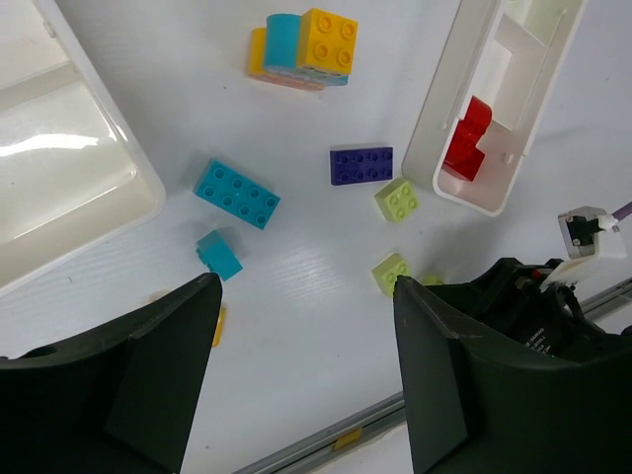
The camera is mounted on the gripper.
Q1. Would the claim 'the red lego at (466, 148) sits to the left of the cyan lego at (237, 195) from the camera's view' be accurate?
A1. no

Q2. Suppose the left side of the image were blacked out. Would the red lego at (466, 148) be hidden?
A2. no

